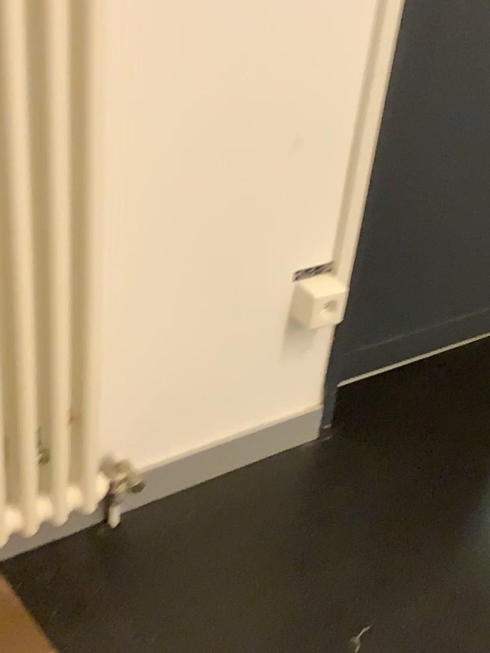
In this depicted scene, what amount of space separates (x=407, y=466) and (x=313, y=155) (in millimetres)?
672

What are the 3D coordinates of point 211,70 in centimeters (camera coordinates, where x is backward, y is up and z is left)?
(-129, 34, 4)

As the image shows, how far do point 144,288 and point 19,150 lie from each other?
37cm

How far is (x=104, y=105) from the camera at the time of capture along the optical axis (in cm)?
119

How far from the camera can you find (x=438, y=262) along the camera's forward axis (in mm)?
1975

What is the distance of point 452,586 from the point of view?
157 centimetres

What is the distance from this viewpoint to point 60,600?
1.48 metres

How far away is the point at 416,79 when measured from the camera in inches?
64.9

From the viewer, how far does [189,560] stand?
1.57 metres

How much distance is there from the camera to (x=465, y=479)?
180 centimetres

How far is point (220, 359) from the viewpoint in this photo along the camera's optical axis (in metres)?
1.61

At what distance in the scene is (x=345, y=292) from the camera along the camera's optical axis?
1.66m

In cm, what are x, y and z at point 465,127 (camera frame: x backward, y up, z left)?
(-179, 38, -42)

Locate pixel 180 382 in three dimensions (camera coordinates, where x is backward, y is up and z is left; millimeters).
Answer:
(-1580, -92, 106)

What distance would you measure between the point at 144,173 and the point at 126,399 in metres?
0.40
